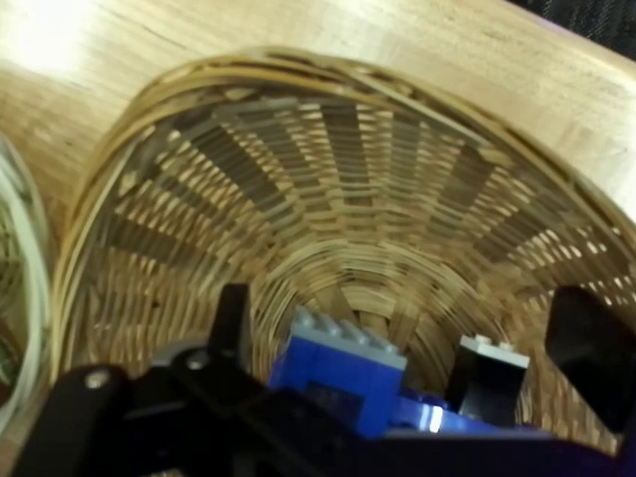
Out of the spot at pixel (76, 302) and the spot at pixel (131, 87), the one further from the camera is the spot at pixel (131, 87).
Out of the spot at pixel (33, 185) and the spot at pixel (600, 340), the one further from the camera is the spot at pixel (33, 185).
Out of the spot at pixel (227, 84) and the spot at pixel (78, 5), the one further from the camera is the spot at pixel (78, 5).
